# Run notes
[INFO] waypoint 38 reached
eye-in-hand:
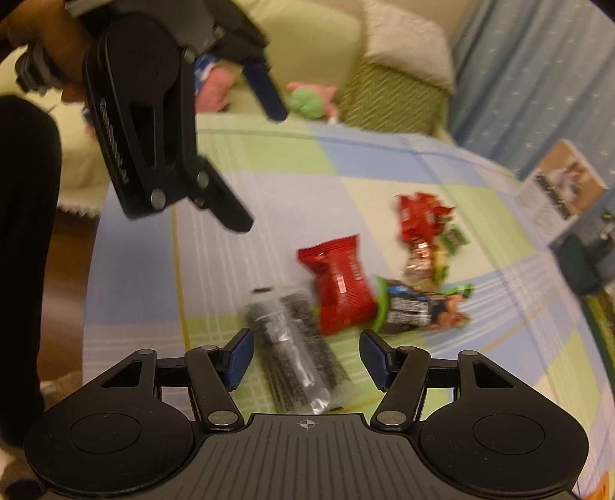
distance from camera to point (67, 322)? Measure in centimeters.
I'd estimate 69.0 cm.
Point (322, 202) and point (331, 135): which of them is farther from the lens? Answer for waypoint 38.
Point (331, 135) is deeper.
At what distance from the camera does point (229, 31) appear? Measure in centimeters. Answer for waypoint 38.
The camera is 12.8 cm from point (229, 31).
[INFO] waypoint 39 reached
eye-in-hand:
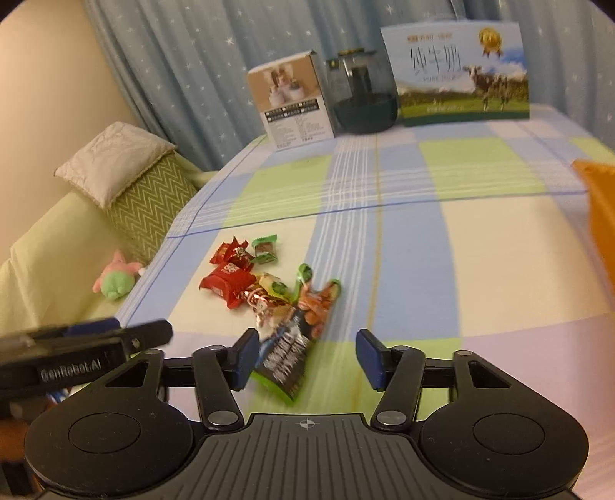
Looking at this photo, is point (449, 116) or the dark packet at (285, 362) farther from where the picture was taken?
point (449, 116)
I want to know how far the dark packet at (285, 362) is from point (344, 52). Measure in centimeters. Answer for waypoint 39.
Best guess: 52.6 cm.
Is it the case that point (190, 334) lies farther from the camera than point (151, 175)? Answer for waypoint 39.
no
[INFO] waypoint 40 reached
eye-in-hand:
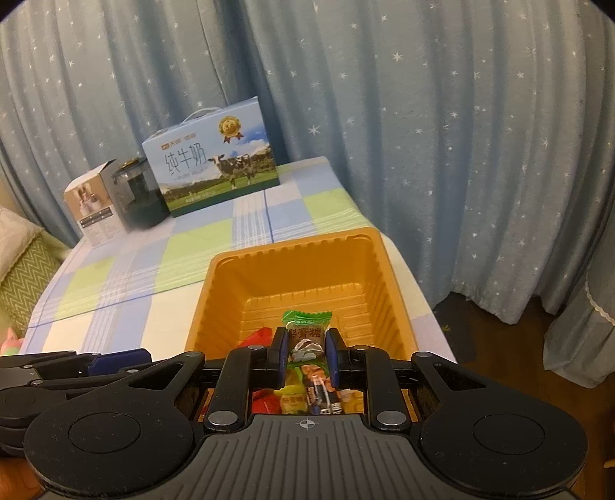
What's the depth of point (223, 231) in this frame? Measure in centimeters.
Approximately 54.4 cm.
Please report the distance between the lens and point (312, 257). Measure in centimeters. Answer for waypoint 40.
I'd say 36.5 cm.
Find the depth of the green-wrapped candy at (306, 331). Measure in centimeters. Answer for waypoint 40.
14.2 cm, roughly.
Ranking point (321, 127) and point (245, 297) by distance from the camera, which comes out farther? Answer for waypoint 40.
Point (321, 127) is further away.
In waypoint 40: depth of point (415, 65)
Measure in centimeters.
Roughly 56.7 cm from the viewpoint.
